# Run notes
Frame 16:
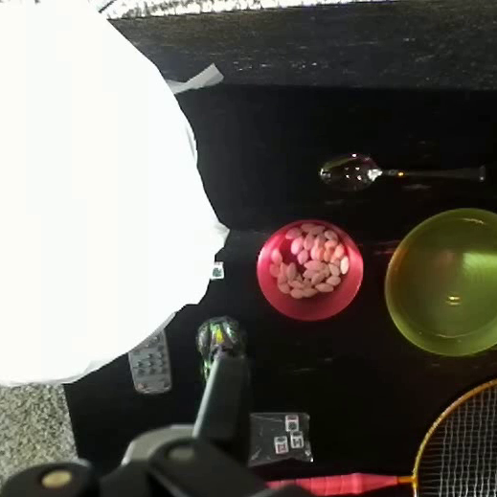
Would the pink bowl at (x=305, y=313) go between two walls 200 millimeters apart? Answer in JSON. {"result": true}
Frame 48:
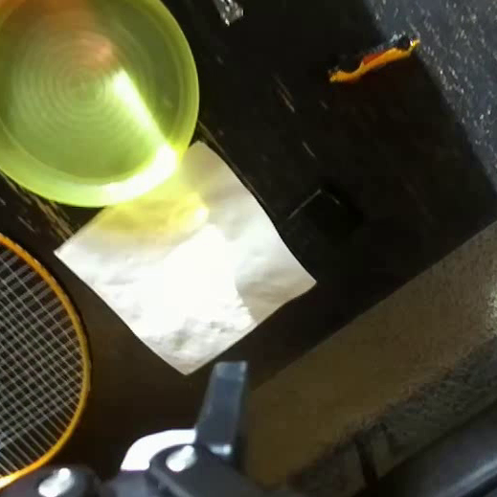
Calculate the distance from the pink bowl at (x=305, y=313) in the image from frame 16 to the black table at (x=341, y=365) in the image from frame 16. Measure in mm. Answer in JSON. {"result_mm": 93}
